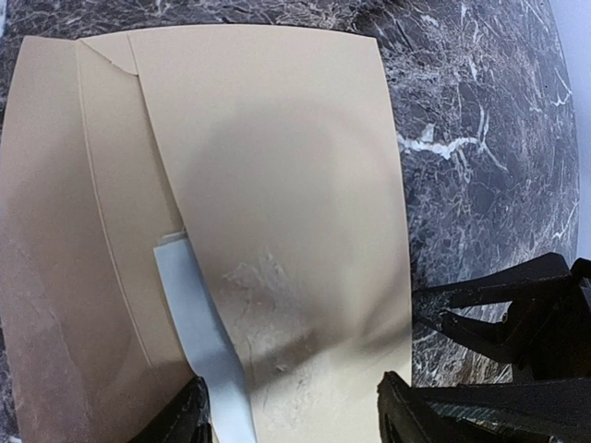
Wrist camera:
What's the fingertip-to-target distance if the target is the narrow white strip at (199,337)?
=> 0.04 m.
